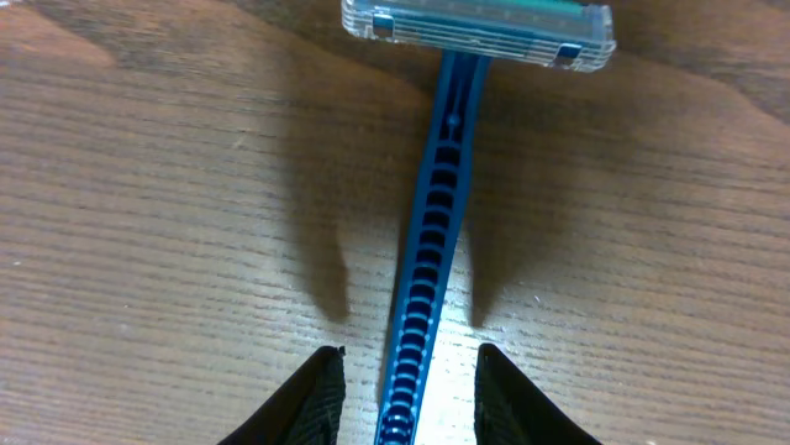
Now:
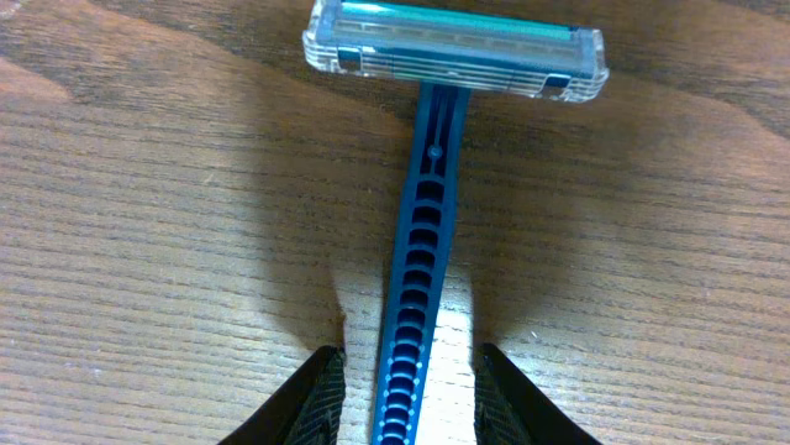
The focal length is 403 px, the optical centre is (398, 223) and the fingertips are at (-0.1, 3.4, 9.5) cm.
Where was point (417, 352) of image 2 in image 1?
[426, 325]
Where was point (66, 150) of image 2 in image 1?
[106, 112]
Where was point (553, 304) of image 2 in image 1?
[556, 270]
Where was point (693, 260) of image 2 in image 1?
[687, 230]
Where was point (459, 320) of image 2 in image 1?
[467, 283]
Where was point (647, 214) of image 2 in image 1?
[646, 186]
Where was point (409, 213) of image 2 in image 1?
[427, 179]
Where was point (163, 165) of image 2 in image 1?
[197, 128]
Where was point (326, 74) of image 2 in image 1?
[357, 42]
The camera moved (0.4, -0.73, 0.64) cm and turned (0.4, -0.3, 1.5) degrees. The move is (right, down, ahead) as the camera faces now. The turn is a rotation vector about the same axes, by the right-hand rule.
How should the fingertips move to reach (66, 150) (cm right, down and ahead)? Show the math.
Same point in image 1: (106, 112)
Lens distortion: small
With the camera's turn undone = (106, 112) rotated by (-0.4, 0.3, -1.5) degrees = (107, 123)
Shift in x = 107 - 66 = 41 px
Pixels from centre = 107 - 398 = -291 px
Depth = (focal length * move right - pixels from centre * move ahead) / shift = (403 * 0.4 - (-291) * 0.64) / 41 = (161.2 - (-186.24)) / 41 = 347.44 / 41 = 8.5 cm
Right of the camera = (x - centre x) * depth / focal length = (66 - 398) * 8.5 / 403 = -7.0 cm
Down from the camera = (y - centre y) * depth / focal length = (150 - 223) * 8.5 / 403 = -1.5 cm
From the fingertips = (right, down, depth) - fingertips = (-7.0, -1.5, 8.5) - (-0.1, 3.4, 9.5) = (-6.9, -4.9, -1.0) cm
Between the fingers? no
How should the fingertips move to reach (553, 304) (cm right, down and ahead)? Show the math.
Same point in image 1: (556, 270)
Lens distortion: small
With the camera's turn undone = (556, 270) rotated by (-0.4, 0.3, -1.5) degrees = (560, 269)
Shift in y = 269 - 304 = -35 px
Pixels from centre = 269 - 223 = 46 px
Depth = (focal length * move down - pixels from centre * move ahead) / shift = (403 * (-0.73) - 46 * 0.64) / (-35) = (-294.19 - 29.44) / (-35) = -323.63 / (-35) = 9.2 cm
Right of the camera = (x - centre x) * depth / focal length = (553 - 398) * 9.2 / 403 = 3.5 cm
Down from the camera = (y - centre y) * depth / focal length = (304 - 223) * 9.2 / 403 = 1.8 cm
From the fingertips = (right, down, depth) - fingertips = (3.5, 1.8, 9.2) - (-0.1, 3.4, 9.5) = (3.6, -1.6, -0.3) cm
Between the fingers? maybe
